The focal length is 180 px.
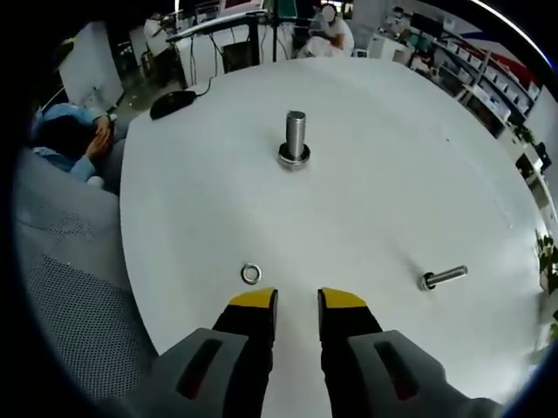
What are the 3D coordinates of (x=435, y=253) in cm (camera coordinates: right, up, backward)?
(16.7, -5.4, -16.1)

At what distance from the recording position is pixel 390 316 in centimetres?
13.2

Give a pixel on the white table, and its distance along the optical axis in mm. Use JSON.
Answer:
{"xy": [392, 174], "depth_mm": 214}

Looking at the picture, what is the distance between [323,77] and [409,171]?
310mm

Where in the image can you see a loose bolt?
(445, 278)

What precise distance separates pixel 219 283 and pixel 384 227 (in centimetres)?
17.1

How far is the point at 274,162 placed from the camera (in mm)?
215

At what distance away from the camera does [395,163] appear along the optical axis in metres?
0.224

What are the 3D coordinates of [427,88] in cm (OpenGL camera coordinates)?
(54.2, 47.6, -46.5)

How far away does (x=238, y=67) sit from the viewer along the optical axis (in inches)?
63.92

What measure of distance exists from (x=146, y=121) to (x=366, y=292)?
49.9 cm

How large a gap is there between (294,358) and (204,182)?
0.674ft

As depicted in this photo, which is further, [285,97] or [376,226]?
[285,97]

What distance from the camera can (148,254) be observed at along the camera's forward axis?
153mm

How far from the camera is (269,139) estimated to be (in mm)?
235

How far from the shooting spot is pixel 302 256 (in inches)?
6.38

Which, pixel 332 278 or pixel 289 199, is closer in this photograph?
pixel 332 278

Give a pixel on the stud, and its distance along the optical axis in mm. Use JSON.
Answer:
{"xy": [295, 139], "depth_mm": 177}

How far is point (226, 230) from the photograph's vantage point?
0.172 meters

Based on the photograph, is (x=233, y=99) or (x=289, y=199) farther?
(x=233, y=99)
